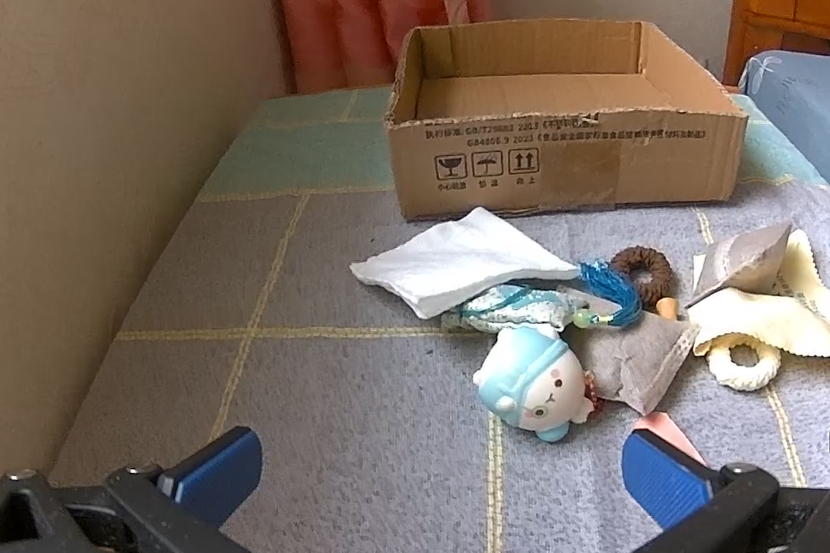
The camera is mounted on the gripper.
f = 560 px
Query: Would the blue-and-white plush toy be narrow enough for fingers opened to 8 centimeters? (Y/N)
Result: Y
Query: In the wrist camera image, which vertical direction is the white cloth at pixel (442, 267) from the cardboard box at pixel (459, 139)? Reply with down or up.
Result: down
Query: As the frame is displayed, does the white cloth at pixel (442, 267) sit down or up from the blue-and-white plush toy?
Result: up
Query: Does sliding the blue-and-white plush toy across to the cardboard box at pixel (459, 139) bring it closer to the camera or take it farther from the camera?
Result: farther
